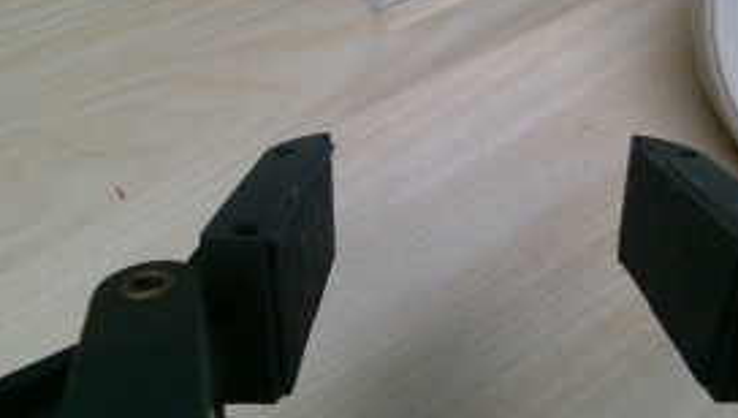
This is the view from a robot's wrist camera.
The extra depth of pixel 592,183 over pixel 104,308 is 0.083 metres.
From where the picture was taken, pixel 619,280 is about 0.139 metres away.
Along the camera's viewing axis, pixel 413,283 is 0.142 metres out.
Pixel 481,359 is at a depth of 0.133 metres.
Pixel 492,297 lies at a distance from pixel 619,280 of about 0.032 metres.
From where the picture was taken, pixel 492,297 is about 0.139 metres away.
